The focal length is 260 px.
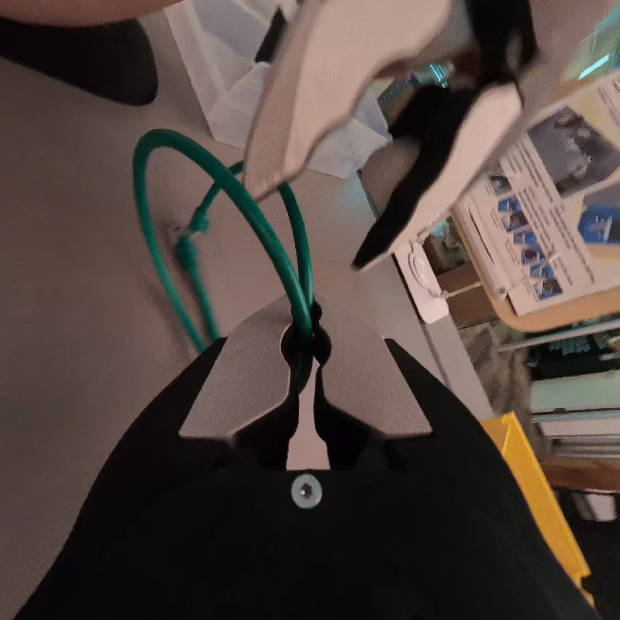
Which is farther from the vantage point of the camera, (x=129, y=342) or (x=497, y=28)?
(x=129, y=342)

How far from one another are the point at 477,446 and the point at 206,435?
6.5 cm

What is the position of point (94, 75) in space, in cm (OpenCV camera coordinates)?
(-18.0, -19.5, 21.7)

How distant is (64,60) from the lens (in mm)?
202

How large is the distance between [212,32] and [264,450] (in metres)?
0.522

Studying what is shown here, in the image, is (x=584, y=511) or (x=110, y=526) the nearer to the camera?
(x=110, y=526)

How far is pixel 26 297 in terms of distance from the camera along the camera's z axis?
0.155m

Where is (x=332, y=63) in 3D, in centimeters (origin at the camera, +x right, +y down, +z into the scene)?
(0.6, -6.9, 7.3)

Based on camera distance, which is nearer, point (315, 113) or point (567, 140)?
point (315, 113)

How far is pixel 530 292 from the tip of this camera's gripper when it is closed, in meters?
0.421

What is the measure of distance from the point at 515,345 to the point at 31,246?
170.84 inches

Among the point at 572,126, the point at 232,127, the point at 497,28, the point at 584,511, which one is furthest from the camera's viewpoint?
the point at 584,511

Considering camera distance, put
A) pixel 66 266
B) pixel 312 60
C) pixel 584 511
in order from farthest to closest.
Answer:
pixel 584 511, pixel 66 266, pixel 312 60

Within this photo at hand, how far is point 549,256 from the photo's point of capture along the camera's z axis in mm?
390

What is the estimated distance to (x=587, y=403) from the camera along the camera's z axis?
314.5 cm

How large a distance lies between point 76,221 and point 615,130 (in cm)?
64.0

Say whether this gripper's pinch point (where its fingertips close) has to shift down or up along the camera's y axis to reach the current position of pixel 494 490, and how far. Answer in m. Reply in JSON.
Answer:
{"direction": "down", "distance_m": 0.044}

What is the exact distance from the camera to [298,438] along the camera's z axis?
24.3 centimetres

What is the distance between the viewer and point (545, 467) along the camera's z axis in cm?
225.6

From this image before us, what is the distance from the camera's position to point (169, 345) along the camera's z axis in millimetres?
198

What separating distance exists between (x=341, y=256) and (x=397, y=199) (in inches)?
10.91

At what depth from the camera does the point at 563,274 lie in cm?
38.4

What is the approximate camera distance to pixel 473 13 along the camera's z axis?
0.095 meters

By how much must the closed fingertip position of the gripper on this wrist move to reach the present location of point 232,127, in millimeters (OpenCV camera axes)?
(-86, -198, 147)

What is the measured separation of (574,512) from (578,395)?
2.385 meters

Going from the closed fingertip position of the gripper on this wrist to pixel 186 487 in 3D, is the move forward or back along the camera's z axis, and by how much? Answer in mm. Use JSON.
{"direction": "back", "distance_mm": 94}

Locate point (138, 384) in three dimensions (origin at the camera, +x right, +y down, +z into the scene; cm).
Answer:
(-11.7, 5.1, 17.7)
